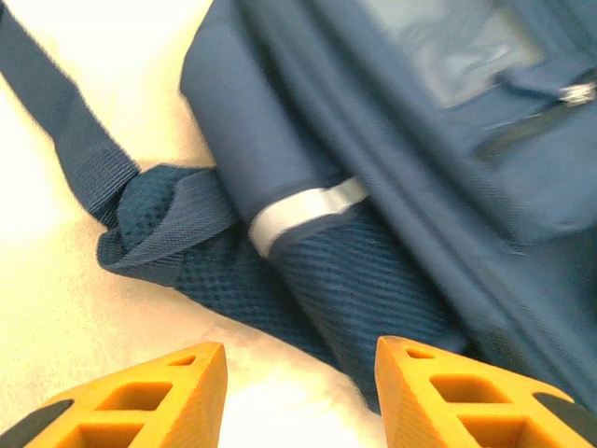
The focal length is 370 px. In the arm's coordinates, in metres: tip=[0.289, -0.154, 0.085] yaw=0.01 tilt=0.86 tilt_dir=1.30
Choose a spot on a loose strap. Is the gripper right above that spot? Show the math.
Loose strap: at (65, 140)
Where the gripper would land: (252, 360)
Error right in the image ≈ -0.085 m
Error up in the image ≈ 0.085 m
Image right, in the arm's axes = (cos(yaw), sin(yaw)) = (cos(0.01), sin(0.01)) = (1.000, 0.010)
Image up, in the arm's axes = (-sin(yaw), cos(yaw)) = (-0.010, 1.000)
Move = error right * image right + error up * image up = -0.085 * (1.000, 0.010) + 0.085 * (-0.010, 1.000) = (-0.086, 0.084) m
New position = tip + move = (0.289, -0.154) + (-0.086, 0.084) = (0.203, -0.070) m
Length of the move = sqrt((-0.086)^2 + 0.084^2) = 0.120 m
Lined up (within 0.02 m)? 0.120 >= 0.02, so no
